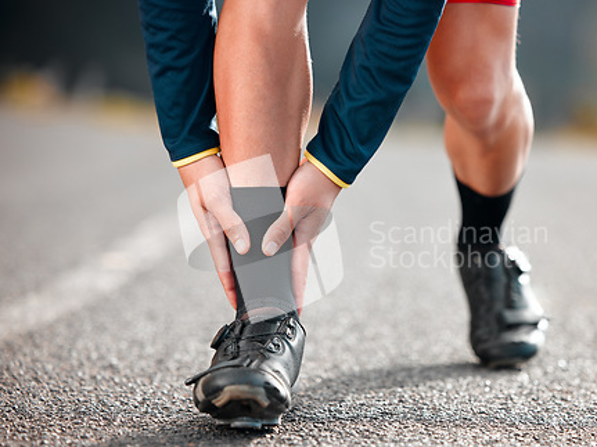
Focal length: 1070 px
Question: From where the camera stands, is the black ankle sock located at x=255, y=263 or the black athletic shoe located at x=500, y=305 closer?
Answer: black ankle sock

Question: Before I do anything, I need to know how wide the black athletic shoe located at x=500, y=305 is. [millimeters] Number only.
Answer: 90

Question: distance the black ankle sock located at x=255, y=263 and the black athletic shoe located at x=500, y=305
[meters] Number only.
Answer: 0.414

